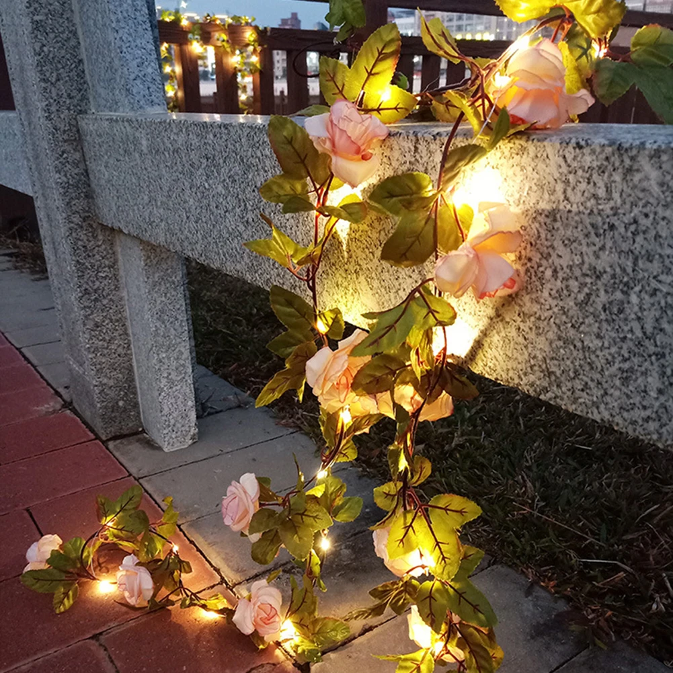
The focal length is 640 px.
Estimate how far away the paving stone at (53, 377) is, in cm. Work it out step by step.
Opposite edges: (37, 369), (67, 369)
True size ~ 14.2 cm
Size in the image = 67 - 37 = 30 px
Distance from the camera = focal length * true size / size in the image = 640 * 14.2 / 30 = 302.9 cm
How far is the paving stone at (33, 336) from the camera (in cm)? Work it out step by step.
Opposite edges: (5, 337), (59, 336)
True size ~ 30.5 cm
Size in the image = sqrt((59 - 5)**2 + (337 - 336)**2) = 54 px
Distance from the camera = focal length * true size / size in the image = 640 * 30.5 / 54 = 361.5 cm
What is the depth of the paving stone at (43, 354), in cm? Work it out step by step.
Opposite edges: (21, 351), (61, 343)
True size ~ 21.4 cm
Size in the image = sqrt((61 - 21)**2 + (351 - 343)**2) = 41 px
Distance from the camera = focal length * true size / size in the image = 640 * 21.4 / 41 = 334.0 cm
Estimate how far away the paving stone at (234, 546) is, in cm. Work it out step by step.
Opposite edges: (184, 524), (265, 571)
True size ~ 27.3 cm
Size in the image = sqrt((265 - 184)**2 + (571 - 524)**2) = 94 px
Distance from the camera = focal length * true size / size in the image = 640 * 27.3 / 94 = 185.9 cm
